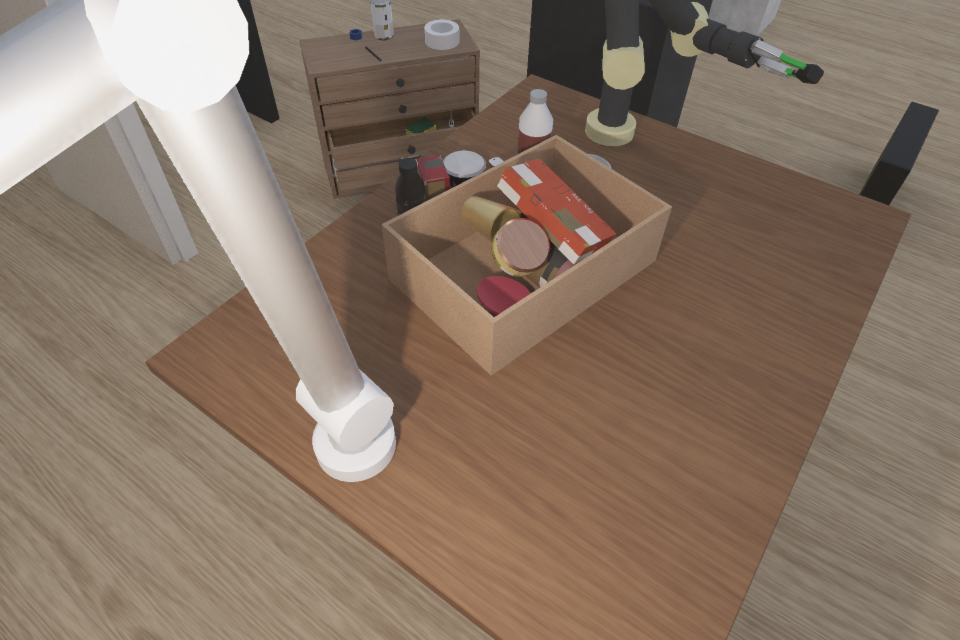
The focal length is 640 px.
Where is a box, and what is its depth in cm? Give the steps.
Position in the image: (555, 209)
Endpoints: (512, 166), (596, 250)
Size in pixels = sqrt((596 - 512)^2 + (250 - 166)^2) = 119 px
True size ≈ 19.0 cm
Distance from the camera = focal length * true size / size in pixels = 640 * 19.0 / 119 = 102.2 cm
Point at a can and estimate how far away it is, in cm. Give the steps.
Position in the image: (520, 247)
Endpoints: (500, 268), (541, 227)
Size in pixels = sqrt((541 - 500)^2 + (268 - 227)^2) = 58 px
True size ≈ 9.0 cm
Distance from the camera = focal length * true size / size in pixels = 640 * 9.0 / 58 = 99.3 cm
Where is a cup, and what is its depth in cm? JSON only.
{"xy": [486, 215], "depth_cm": 99.0}
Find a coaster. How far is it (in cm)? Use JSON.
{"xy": [500, 293], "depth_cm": 100.4}
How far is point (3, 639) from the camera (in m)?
1.395
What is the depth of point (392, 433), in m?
0.846
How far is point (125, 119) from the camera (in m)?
1.762
